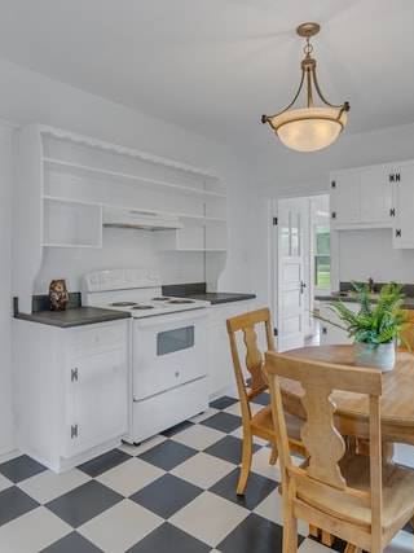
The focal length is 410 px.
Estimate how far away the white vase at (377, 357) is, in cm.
189.4
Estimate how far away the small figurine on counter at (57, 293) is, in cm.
287.5
